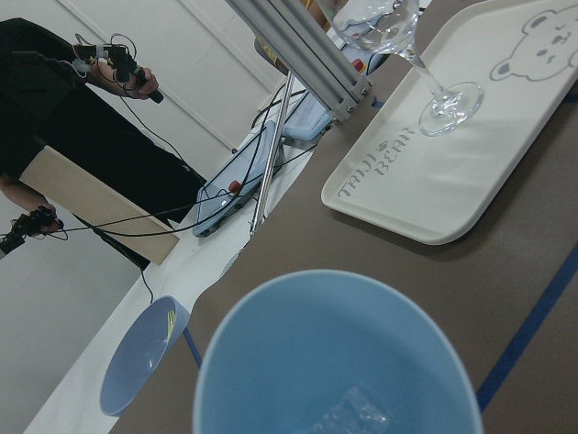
Question: Is it the surface at (281, 231) or the surface at (569, 160) that's closer to the camera?
Answer: surface at (569, 160)

Question: Work out how far the surface at (283, 183) is from the surface at (388, 209). (Unit: cm) Just the number.
Answer: 47.3

Question: Tell me the distance between the camera and the surface at (552, 310). (Unit: cm) Just the number.
Answer: 25.4

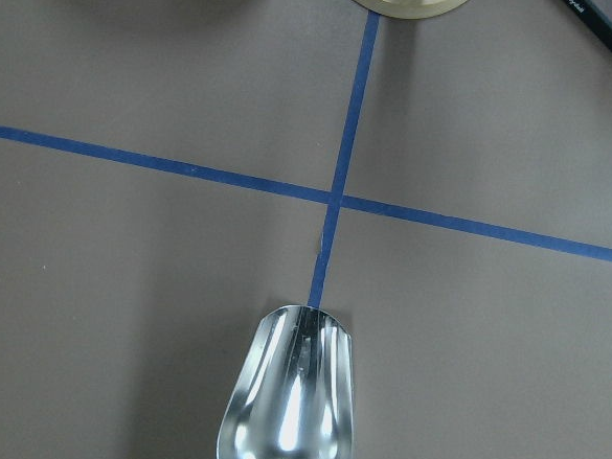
Question: Work out how far the surface at (4, 24) is from the surface at (364, 222). (Unit: cm) Just the number.
Answer: 34.1

Question: Tell me the distance between the camera and the surface at (4, 24). (Unit: cm) Just the number.
Answer: 40.3

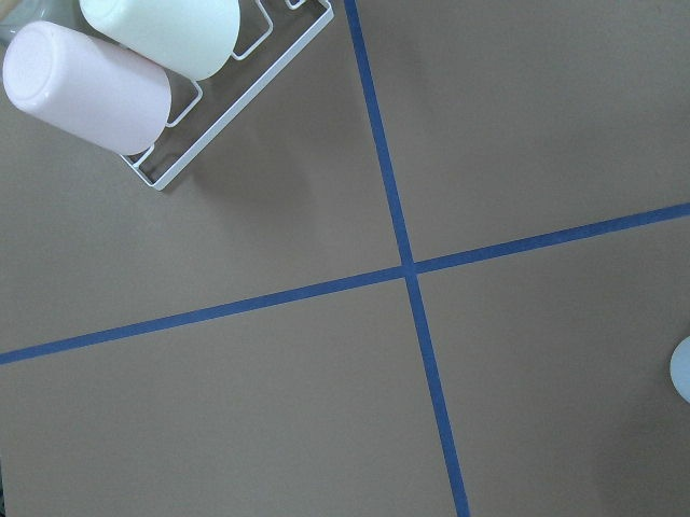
Question: Work out how far the surface at (102, 205) is from the surface at (511, 282). (Unit: cm) Just the number.
Answer: 37.1

Question: Tell me the distance between the camera and the surface at (57, 186). (Unit: cm) Just the number.
Answer: 47.6

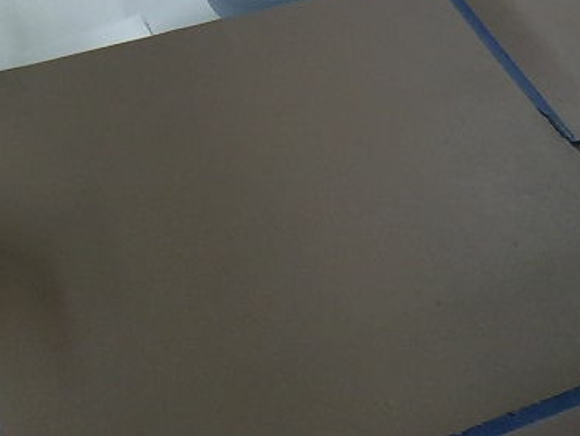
Question: Work out how far the surface at (557, 380) is from the surface at (318, 406). (Unit: cm) Just the number.
Answer: 13.3

Question: Tell me the distance between the camera and the surface at (261, 32). (Unit: cm) Just the number.
Answer: 59.8

